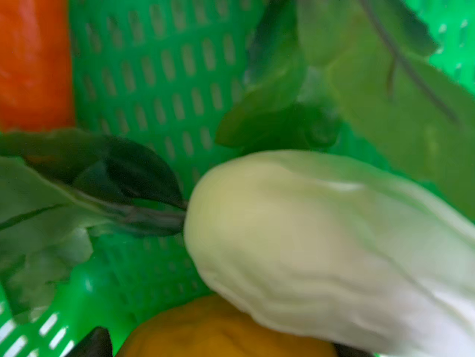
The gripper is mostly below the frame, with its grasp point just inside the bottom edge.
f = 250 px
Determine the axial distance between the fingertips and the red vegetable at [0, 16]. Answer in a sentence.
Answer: Projected onto the approach axis, the distance from the fingertips to the red vegetable at [0, 16] comes to 7mm.
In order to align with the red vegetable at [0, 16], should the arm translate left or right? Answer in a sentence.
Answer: To bring the tool in line with the red vegetable at [0, 16], nudge it left.
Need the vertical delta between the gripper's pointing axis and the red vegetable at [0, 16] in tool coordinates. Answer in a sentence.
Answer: To bring the jaws onto the red vegetable at [0, 16] vertically in the wrist view, the gripper should travel 97mm up.
